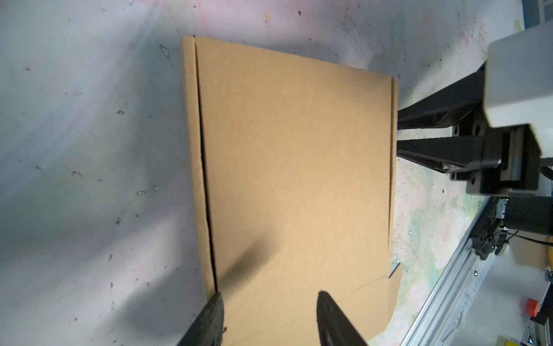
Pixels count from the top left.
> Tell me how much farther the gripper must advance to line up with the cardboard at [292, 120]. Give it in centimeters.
5.8 centimeters
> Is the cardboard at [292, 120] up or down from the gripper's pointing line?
up
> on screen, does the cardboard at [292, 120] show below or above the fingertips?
above
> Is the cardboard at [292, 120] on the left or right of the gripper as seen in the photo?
right
